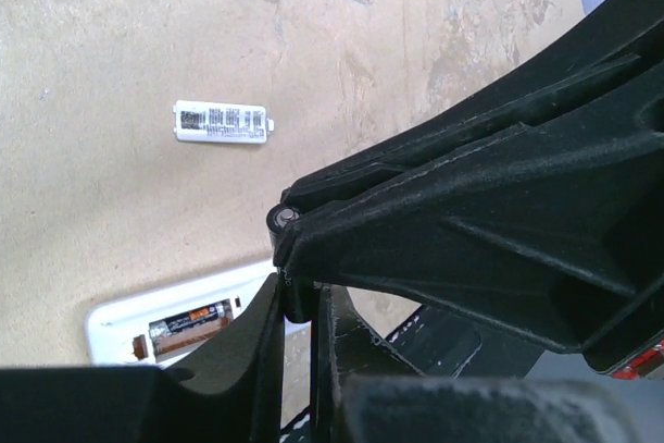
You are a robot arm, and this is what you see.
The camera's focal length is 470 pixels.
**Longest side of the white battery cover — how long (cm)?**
5.9 cm

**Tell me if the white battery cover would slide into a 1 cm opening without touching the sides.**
nope

